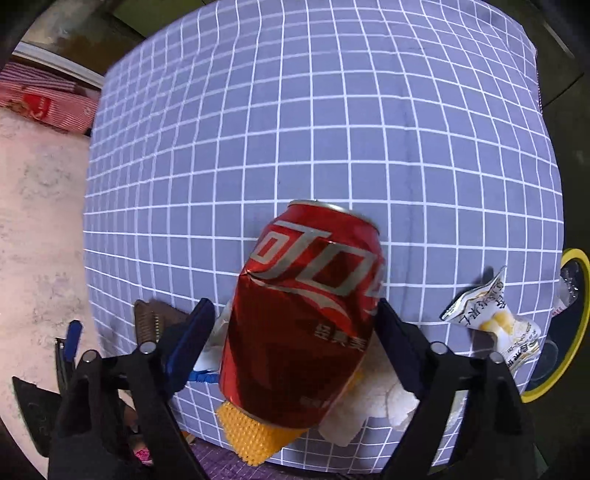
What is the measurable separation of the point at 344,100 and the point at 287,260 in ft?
0.44

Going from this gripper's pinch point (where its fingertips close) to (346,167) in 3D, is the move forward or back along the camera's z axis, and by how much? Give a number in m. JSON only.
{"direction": "forward", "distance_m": 0.022}

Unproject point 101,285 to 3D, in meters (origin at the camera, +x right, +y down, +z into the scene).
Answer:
(-0.271, 0.062, 0.231)

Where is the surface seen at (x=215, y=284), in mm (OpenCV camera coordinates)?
(-65, 36, 180)

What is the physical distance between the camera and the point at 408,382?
68 millimetres

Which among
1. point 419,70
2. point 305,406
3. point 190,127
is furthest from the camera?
point 190,127

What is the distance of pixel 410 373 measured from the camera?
6.8 cm

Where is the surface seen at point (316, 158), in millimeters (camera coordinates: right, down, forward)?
(17, -61, 157)

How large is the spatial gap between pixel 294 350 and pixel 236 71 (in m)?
0.24

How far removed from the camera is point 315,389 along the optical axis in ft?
0.29

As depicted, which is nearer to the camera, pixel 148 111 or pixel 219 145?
pixel 219 145

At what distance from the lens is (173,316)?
0.18m

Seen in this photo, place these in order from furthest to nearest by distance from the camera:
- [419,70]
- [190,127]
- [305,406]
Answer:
[190,127] > [419,70] > [305,406]

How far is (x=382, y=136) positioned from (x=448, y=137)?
56mm

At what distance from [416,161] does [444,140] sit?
0.03 meters

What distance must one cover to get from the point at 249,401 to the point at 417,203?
15.8cm

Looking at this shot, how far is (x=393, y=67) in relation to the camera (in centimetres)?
13.6

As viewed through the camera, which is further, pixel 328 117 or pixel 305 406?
pixel 328 117

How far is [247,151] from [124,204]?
0.17m

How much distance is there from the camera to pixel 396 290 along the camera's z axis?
14.5cm

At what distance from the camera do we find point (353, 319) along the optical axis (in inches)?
3.76

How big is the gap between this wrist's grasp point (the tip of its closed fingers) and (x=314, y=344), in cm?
4.0

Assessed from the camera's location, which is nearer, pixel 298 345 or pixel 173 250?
pixel 298 345

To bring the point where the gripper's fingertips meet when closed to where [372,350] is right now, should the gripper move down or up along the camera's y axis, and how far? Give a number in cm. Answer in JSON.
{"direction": "down", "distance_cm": 4.0}

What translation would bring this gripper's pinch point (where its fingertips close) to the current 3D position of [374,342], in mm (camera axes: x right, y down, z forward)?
(57, 35, 13)

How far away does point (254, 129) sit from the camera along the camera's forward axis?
168 mm

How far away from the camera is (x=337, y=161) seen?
6.03 inches
